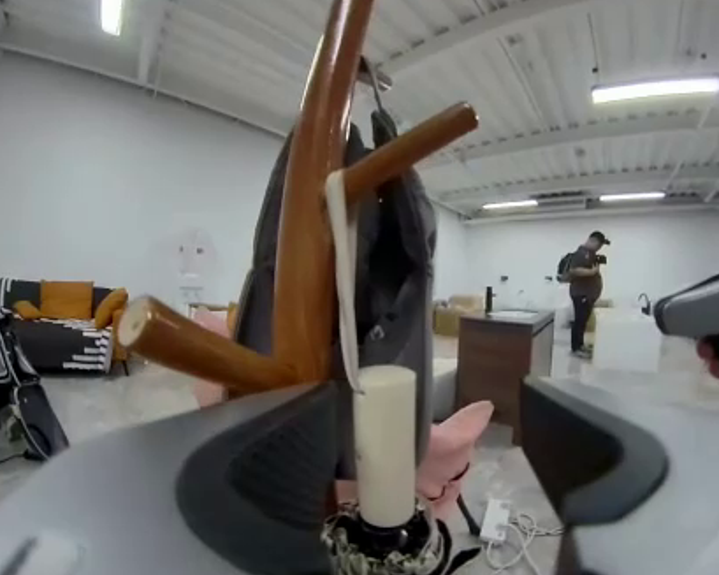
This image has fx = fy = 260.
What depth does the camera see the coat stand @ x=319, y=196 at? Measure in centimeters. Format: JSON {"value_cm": 13.7}
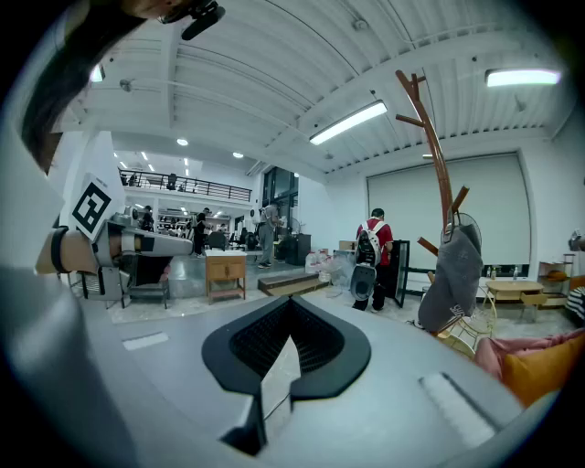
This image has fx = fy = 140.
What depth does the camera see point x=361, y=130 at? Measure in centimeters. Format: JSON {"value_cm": 198.2}
